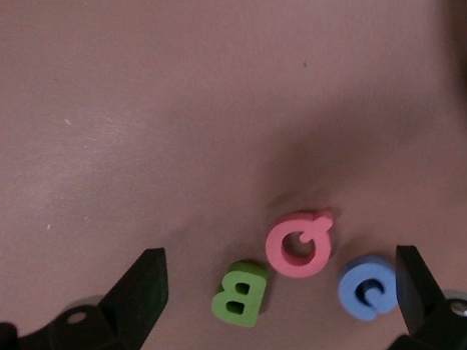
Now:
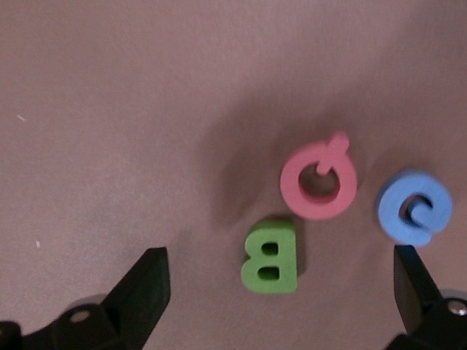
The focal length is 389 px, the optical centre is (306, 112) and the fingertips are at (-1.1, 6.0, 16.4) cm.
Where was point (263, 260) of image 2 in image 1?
[233, 295]
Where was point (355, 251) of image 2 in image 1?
[311, 308]
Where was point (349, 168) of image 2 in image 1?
[326, 243]
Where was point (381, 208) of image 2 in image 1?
[342, 282]
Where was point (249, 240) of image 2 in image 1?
[227, 276]
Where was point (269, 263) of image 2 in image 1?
[237, 299]
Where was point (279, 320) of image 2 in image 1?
[230, 345]
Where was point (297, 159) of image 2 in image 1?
[286, 224]
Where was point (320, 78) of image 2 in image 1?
[324, 163]
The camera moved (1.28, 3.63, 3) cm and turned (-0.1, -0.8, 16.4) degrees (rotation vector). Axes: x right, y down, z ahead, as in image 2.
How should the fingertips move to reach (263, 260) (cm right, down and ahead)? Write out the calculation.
In image 1: (233, 295)
Lens distortion: small
Corrected for the turn = (233, 295) rotated by (0.1, 0.8, -16.4) degrees = (293, 306)
Disparity in y = 306 − 260 = 46 px
Pixels from centre = 306 − 112 = 194 px
Depth = (focal length × move down − pixels from centre × move ahead) ÷ disparity = (389 × 3.63 − 194 × 3) ÷ 46 = (1412.07 − 582) ÷ 46 = 830.07 ÷ 46 = 18.0 cm
Right of the camera = (x − centre x) × depth ÷ focal length = (263 − 306) × 18.0 ÷ 389 = -2.0 cm
Down from the camera = (y − centre y) × depth ÷ focal length = (260 − 112) × 18.0 ÷ 389 = 6.8 cm
Offset = (right, down, depth) − fingertips = (-2.0, 6.8, 18.0) − (-1.1, 6.0, 16.4) = (-0.9, 0.8, 1.6) cm
Between the fingers? no
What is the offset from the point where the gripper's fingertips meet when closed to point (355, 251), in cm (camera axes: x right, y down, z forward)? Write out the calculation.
In image 1: (311, 308)
Lens distortion: small
Corrected for the turn = (311, 308) rotated by (0.1, 0.8, -16.4) degrees = (371, 297)
Disparity in y = 297 − 251 = 46 px
Pixels from centre = 297 − 112 = 185 px
Depth = (focal length × move down − pixels from centre × move ahead) ÷ disparity = (389 × 3.63 − 185 × 3) ÷ 46 = (1412.07 − 555) ÷ 46 = 857.07 ÷ 46 = 18.6 cm
Right of the camera = (x − centre x) × depth ÷ focal length = (355 − 306) × 18.6 ÷ 389 = 2.3 cm
Down from the camera = (y − centre y) × depth ÷ focal length = (251 − 112) × 18.6 ÷ 389 = 6.6 cm
Offset = (right, down, depth) − fingertips = (2.3, 6.6, 18.6) − (-1.1, 6.0, 16.4) = (3.4, 0.6, 2.2) cm
Between the fingers? no
